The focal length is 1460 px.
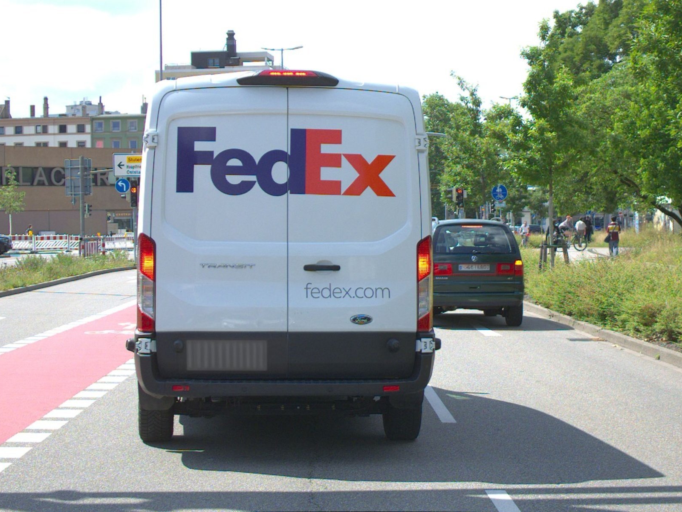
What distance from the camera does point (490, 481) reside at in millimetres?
8985

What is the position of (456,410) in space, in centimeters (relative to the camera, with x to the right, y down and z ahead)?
(98, 131, 1245)

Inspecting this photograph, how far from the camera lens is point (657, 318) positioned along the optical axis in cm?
1965

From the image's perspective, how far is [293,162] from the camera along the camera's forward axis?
364 inches

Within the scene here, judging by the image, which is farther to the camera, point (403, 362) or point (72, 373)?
point (72, 373)

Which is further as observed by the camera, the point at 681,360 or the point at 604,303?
the point at 604,303

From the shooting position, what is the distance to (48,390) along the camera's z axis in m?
13.7

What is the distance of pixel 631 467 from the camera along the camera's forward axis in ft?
31.0

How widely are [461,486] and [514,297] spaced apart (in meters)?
14.3

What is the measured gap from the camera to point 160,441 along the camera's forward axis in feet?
31.0

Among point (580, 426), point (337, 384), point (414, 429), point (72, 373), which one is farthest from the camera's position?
point (72, 373)

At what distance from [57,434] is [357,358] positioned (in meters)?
2.84

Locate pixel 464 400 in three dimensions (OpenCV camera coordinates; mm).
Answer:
(1126, 1303, 13307)

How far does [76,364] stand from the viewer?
1650cm

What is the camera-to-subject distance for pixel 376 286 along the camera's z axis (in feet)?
30.3

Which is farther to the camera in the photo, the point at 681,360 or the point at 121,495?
the point at 681,360

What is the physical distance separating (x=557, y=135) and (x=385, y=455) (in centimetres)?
2109

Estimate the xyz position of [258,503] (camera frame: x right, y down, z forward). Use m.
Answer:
(-0.46, 1.38, 8.22)

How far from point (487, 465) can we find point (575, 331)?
12.9 metres

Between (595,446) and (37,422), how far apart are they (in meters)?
4.35

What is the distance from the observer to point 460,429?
11.2 metres

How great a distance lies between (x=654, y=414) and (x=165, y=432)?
4.52 m

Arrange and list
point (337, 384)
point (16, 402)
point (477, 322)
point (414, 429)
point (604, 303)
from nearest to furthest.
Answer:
point (337, 384)
point (414, 429)
point (16, 402)
point (604, 303)
point (477, 322)
